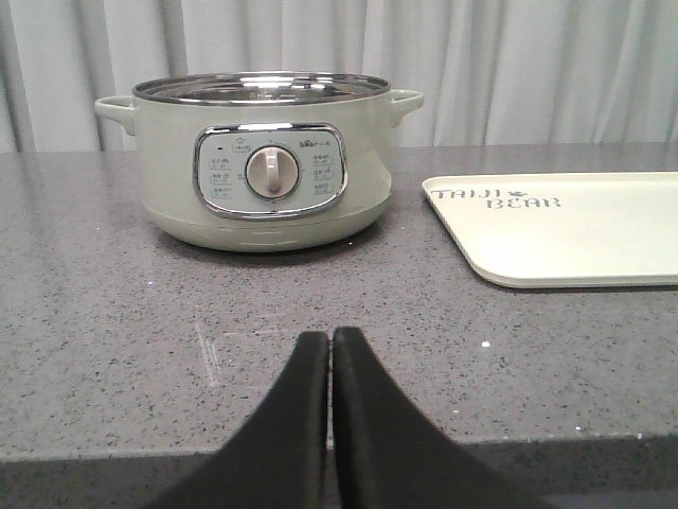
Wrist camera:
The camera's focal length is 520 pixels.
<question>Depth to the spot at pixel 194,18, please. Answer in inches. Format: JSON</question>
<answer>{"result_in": 30.4}</answer>
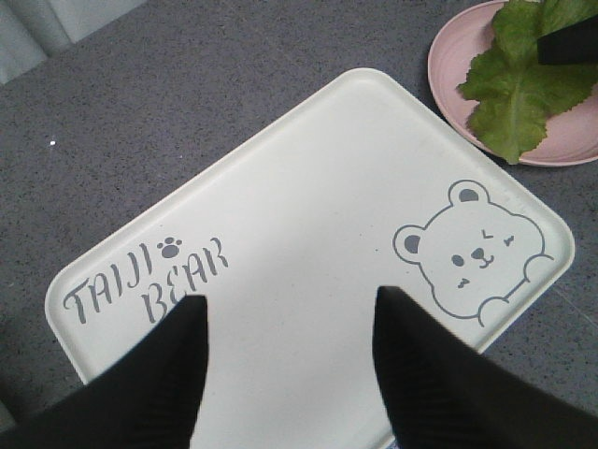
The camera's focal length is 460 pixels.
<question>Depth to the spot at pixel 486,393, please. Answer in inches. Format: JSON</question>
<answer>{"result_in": 2.8}</answer>
